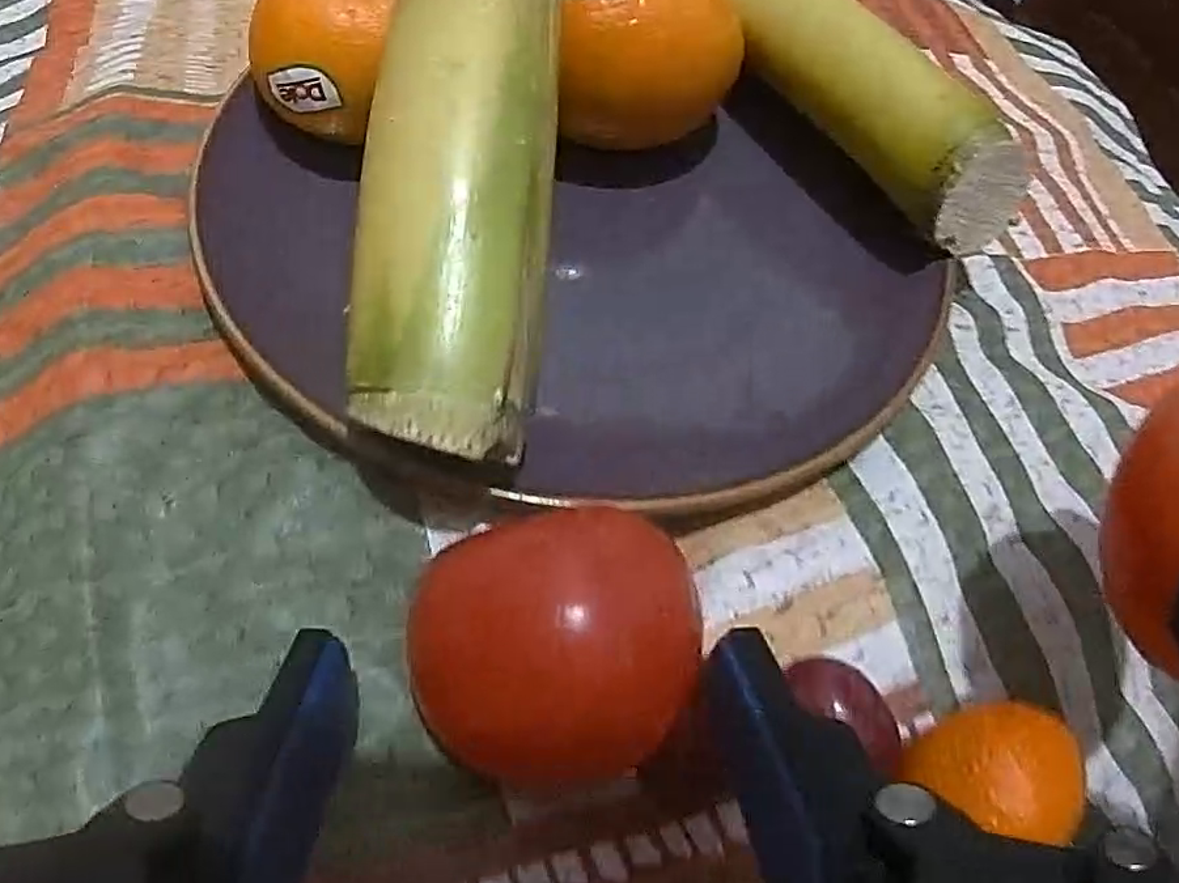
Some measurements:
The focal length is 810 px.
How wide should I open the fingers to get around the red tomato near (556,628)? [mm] Approx. 44 mm.
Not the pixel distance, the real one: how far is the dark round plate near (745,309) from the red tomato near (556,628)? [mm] Approx. 109 mm.
